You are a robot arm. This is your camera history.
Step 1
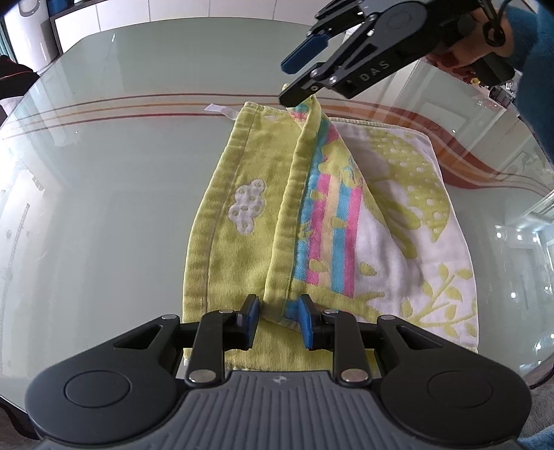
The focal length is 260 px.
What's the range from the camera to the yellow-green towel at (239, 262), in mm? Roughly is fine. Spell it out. one hundred eighty-seven millimetres
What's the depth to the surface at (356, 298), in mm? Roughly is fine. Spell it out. one hundred seventy-five millimetres
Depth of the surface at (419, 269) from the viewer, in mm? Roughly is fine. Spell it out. one hundred ninety-two millimetres
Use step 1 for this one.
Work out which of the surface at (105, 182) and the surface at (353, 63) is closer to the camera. the surface at (353, 63)
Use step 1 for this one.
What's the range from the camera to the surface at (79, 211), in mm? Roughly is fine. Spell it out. one hundred eighty-six millimetres
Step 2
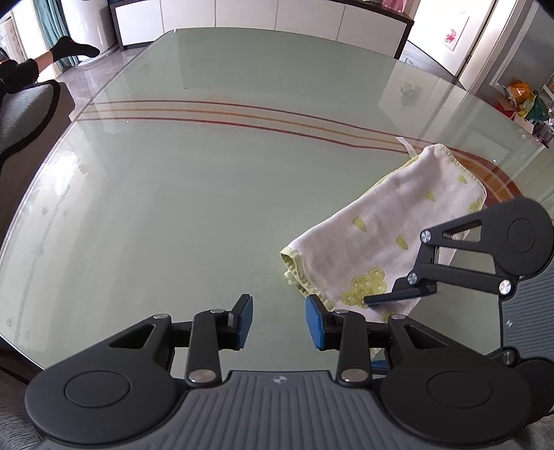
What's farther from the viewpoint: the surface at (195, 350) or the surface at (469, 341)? the surface at (469, 341)
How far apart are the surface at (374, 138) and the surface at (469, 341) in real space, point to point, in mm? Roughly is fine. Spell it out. three hundred five millimetres
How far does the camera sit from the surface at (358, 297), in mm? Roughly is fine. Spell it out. two hundred twenty millimetres
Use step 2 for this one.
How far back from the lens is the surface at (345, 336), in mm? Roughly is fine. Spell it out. eighty-four millimetres
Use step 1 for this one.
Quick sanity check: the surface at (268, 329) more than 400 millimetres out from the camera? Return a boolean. false
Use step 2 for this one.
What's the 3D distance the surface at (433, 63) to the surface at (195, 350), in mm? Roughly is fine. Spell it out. two thousand seven hundred eighty-three millimetres
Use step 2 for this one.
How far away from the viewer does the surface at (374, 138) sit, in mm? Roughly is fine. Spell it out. three hundred forty-five millimetres
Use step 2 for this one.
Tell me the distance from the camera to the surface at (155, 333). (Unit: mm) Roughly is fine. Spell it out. seventy-nine millimetres
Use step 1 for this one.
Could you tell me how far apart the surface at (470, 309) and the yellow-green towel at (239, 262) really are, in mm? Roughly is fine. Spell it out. one hundred ninety-four millimetres
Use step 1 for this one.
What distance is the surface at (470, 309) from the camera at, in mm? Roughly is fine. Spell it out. one hundred seventy millimetres
